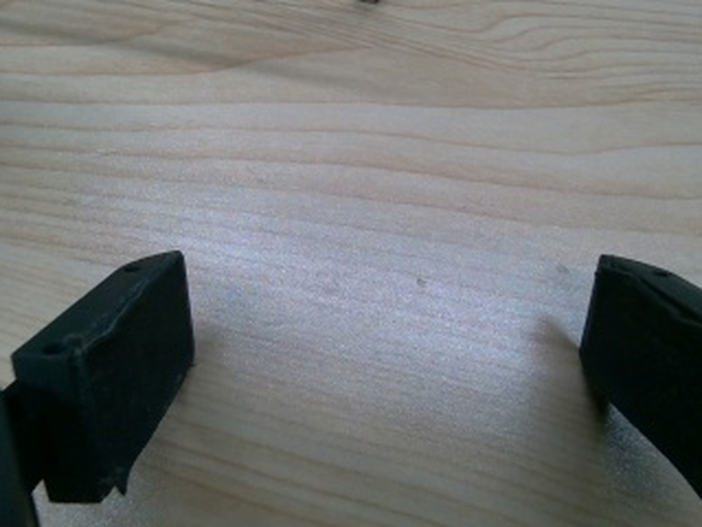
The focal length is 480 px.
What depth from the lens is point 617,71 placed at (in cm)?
13.9

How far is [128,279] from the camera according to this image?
0.246 feet

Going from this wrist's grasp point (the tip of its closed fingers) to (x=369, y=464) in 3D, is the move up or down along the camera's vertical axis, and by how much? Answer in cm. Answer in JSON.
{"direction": "down", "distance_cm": 3.2}

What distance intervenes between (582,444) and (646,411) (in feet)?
0.070

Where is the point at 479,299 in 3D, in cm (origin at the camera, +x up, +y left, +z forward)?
(-0.8, -2.9, 10.7)

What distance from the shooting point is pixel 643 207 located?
0.118m

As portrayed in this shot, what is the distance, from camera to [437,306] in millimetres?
106

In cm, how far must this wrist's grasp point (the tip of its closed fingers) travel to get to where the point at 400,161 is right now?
3.5

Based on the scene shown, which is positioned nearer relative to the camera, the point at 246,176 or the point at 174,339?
the point at 174,339

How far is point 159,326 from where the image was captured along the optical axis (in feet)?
0.250

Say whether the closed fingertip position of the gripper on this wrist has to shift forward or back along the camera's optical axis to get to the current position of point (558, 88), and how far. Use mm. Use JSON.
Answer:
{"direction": "forward", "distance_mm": 23}

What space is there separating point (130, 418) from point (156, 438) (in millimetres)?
29

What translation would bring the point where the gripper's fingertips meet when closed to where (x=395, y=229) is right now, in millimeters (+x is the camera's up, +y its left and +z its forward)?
(15, -3, 2)

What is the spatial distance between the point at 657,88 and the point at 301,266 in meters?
0.115

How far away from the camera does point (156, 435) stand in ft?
0.309

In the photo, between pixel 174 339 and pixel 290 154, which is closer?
pixel 174 339

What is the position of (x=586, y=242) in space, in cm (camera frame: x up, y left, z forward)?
(0.5, -5.6, 11.4)

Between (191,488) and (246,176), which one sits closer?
(191,488)

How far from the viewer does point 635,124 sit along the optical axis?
5.13 inches

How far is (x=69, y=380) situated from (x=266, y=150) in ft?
0.267

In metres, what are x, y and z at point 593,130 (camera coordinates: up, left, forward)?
(0.036, -0.066, 0.129)

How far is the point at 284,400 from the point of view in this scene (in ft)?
0.318

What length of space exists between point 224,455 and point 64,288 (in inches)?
2.10

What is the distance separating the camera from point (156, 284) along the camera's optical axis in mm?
77

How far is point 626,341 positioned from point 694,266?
0.048m
